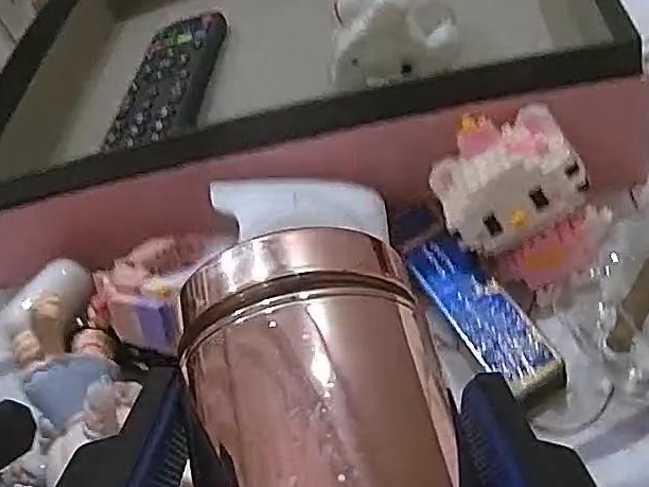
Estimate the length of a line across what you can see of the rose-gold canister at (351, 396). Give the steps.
True size ≈ 4.0 cm
Edges: (191, 426), (442, 380)
Apparent size = √((442 − 191)² + (426 − 380)²) = 255 px
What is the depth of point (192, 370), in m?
0.104
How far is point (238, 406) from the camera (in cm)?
9.3
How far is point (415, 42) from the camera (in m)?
0.240
